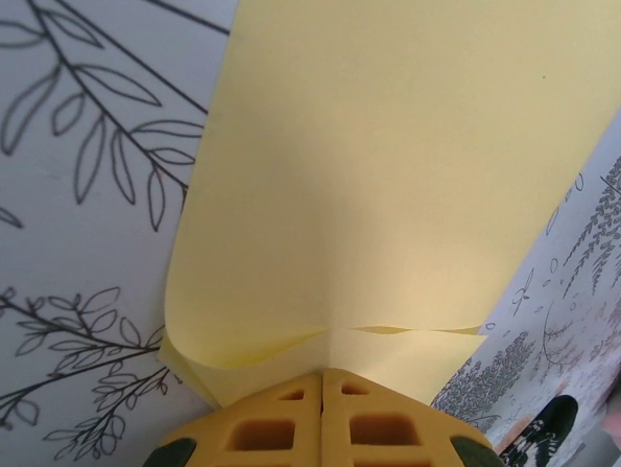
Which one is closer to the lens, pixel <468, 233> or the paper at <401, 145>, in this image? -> the paper at <401, 145>
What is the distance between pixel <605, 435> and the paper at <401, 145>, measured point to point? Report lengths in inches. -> 28.6 inches
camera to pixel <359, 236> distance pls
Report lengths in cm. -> 7.9 centimetres
